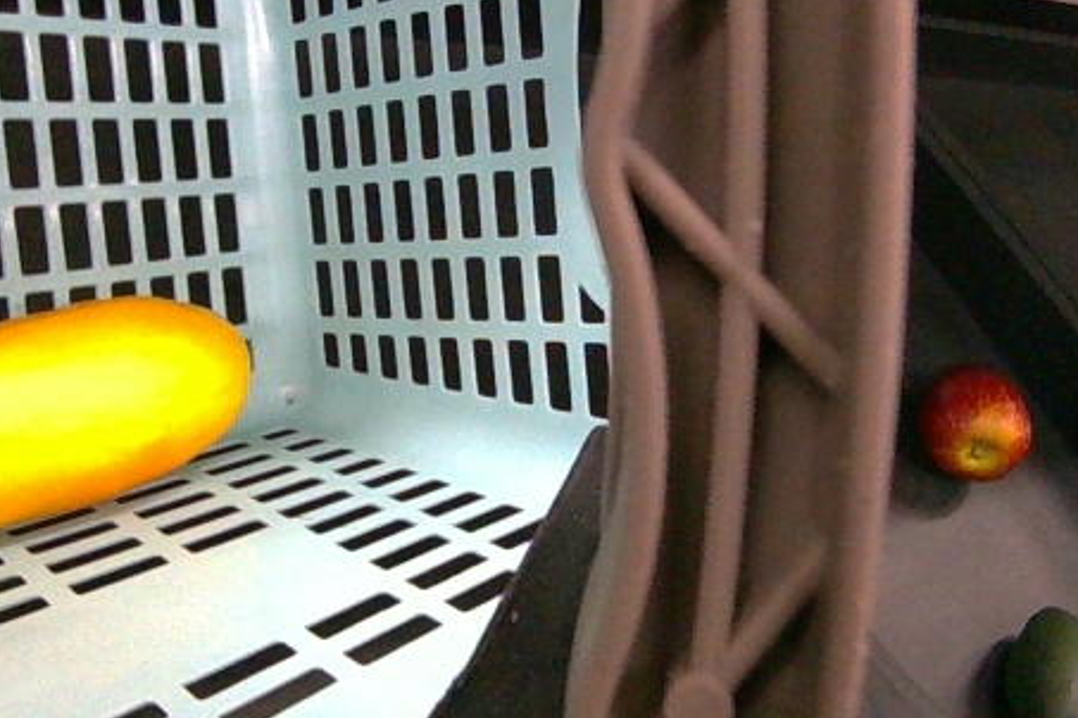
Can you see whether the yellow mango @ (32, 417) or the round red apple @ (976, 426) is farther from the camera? The round red apple.
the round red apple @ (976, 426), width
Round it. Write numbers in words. Eight centimetres.
